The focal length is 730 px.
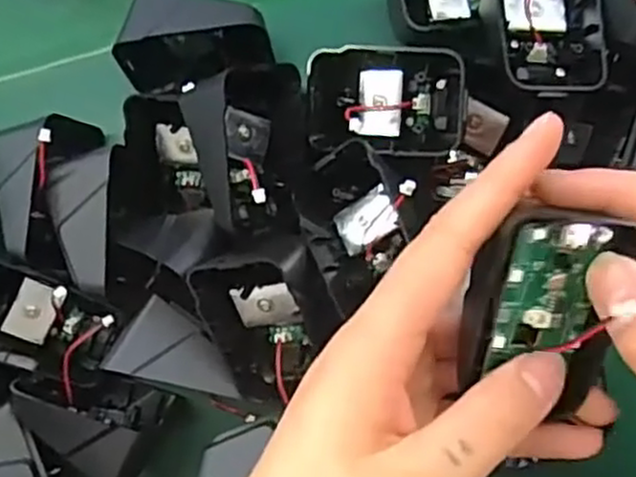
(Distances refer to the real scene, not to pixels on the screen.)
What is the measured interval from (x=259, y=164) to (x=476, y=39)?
10.9 centimetres

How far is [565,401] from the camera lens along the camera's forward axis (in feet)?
0.746

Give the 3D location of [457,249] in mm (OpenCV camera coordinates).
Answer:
(39, 3, 205)

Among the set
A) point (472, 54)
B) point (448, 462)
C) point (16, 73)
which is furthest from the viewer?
point (16, 73)

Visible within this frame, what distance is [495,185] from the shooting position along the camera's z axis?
203mm

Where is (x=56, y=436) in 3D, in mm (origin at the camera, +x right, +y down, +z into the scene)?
(-115, 87, 327)

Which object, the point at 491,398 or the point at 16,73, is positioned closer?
the point at 491,398

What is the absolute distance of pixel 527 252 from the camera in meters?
0.203

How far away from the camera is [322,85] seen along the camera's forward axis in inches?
12.57

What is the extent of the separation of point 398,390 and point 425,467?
2.2cm

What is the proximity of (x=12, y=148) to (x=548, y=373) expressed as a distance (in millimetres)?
257

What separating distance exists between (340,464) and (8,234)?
0.206 meters

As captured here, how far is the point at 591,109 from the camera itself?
329mm

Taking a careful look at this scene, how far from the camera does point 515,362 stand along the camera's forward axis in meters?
0.215

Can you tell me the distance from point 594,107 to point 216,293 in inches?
7.45

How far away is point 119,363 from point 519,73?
20.9 cm

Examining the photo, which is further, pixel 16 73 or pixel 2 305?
pixel 16 73

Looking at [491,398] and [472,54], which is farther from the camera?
[472,54]

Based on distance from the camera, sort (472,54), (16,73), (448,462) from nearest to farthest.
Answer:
(448,462)
(472,54)
(16,73)

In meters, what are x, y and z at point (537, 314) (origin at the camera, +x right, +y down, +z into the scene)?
(0.064, 0.022, 0.211)

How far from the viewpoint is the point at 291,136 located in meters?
0.314

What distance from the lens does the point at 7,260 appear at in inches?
12.88

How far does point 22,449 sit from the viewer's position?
0.330m
